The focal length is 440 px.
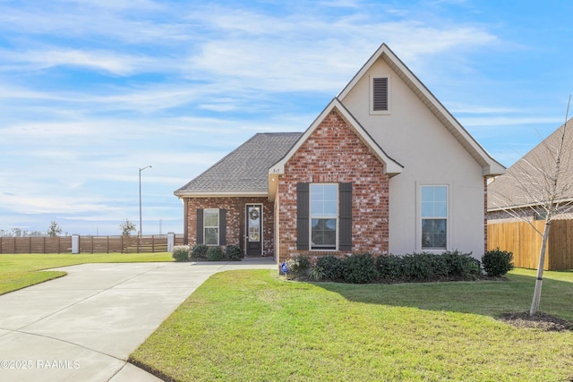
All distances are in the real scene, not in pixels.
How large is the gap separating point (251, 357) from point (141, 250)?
28261 mm

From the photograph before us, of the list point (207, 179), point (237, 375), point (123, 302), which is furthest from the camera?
point (207, 179)

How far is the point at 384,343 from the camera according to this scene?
6.30m

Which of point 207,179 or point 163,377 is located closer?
point 163,377

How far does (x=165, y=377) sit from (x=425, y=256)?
29.0ft

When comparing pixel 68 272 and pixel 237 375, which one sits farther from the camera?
pixel 68 272

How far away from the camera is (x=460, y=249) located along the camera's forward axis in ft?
44.1

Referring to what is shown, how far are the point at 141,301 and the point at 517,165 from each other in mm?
20831

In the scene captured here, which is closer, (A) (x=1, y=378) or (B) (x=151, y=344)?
(A) (x=1, y=378)

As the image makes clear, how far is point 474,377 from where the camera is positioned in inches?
205

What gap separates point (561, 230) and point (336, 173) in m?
10.9

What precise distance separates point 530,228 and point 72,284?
56.2ft

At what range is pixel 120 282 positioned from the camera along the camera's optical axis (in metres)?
12.8

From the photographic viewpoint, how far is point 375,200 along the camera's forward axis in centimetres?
1258

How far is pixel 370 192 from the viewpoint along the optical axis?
41.3 feet

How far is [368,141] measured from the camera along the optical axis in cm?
1229

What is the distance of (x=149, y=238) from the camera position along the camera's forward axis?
3212 cm

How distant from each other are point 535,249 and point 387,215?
29.3 ft

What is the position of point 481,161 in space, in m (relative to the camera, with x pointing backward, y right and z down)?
(-13.48, 6.00, -0.91)

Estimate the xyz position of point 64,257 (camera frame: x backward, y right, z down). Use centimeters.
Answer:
(-2680, -1356, 405)

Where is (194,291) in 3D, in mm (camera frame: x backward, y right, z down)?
(-10703, -2243, 2451)

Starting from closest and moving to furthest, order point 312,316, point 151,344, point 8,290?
point 151,344 → point 312,316 → point 8,290

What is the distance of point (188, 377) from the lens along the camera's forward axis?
204 inches
